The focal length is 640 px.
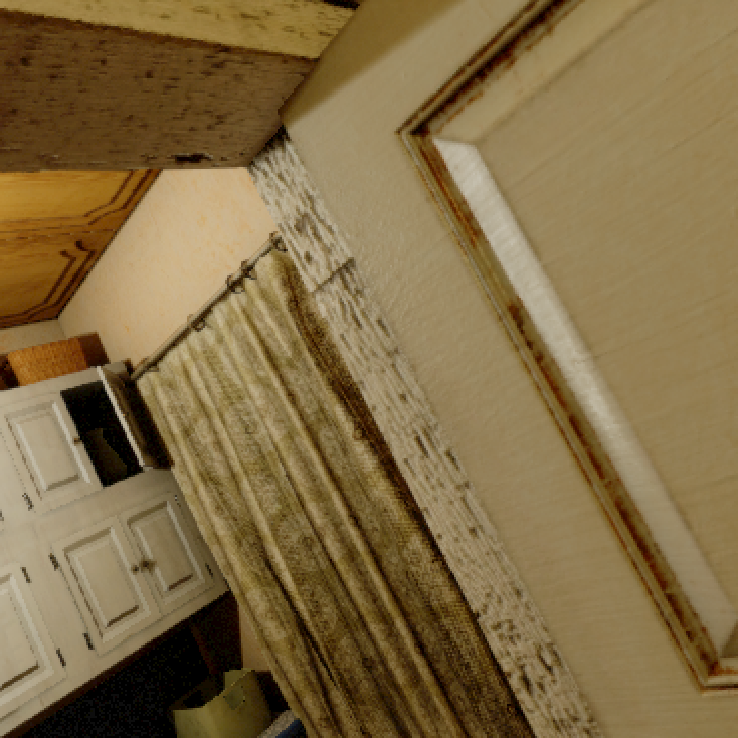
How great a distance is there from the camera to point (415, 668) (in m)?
2.11

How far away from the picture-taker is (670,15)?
548 millimetres

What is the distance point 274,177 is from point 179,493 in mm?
2157

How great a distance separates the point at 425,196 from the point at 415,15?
192 mm

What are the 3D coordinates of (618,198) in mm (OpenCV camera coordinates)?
(236, -163, 613)

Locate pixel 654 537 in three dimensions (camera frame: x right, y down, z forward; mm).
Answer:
(303, 179, 697)

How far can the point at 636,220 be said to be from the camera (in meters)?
0.61

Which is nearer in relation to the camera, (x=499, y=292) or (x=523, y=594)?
(x=499, y=292)

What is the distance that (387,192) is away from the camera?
2.54ft

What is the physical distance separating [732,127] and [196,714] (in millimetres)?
2705

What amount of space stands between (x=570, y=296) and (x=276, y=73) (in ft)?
1.44

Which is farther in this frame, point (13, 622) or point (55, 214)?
point (55, 214)

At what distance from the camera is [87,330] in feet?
10.1

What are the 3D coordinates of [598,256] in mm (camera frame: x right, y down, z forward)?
(226, -112, 638)

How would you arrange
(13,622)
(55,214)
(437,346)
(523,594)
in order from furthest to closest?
(55,214) > (13,622) > (523,594) > (437,346)

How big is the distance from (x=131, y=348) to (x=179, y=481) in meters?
0.66

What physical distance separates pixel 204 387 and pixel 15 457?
76 centimetres

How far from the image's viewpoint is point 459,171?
72 cm

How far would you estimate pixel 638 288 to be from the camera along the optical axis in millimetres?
623

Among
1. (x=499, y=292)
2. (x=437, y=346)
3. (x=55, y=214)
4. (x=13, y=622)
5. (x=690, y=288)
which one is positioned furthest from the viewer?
(x=55, y=214)

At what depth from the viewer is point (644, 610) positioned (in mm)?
703

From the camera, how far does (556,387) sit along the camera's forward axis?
2.36 ft

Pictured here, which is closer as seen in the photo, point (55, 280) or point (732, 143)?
point (732, 143)
